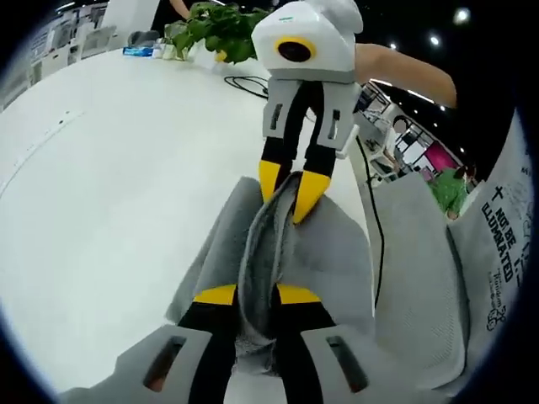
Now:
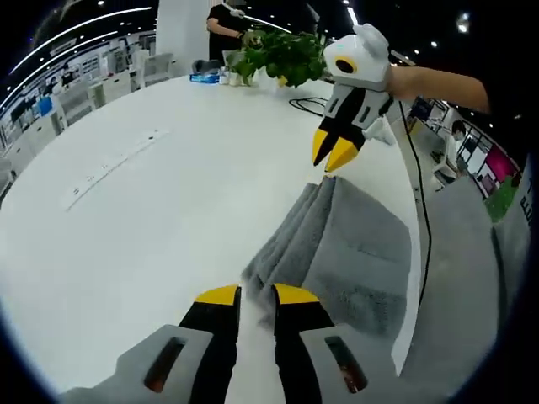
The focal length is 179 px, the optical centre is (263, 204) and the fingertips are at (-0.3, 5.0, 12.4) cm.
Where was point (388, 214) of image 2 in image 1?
[343, 214]
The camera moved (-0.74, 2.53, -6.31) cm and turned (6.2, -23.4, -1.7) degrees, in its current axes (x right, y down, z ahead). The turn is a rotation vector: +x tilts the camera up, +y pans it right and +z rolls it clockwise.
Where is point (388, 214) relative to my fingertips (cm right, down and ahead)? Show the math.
In image 1: (343, 214)
Lens distortion: too large to triangulate
Depth by eye ~ 19.4 cm
Right of the camera ~ 16.5 cm
Down from the camera ~ 1.2 cm
Offset = (right, down, depth) - fingertips = (16.5, 1.2, 19.4) - (-0.3, 5.0, 12.4) = (16.8, -3.8, 7.0) cm
Would the fingertips close on that exact spot? no
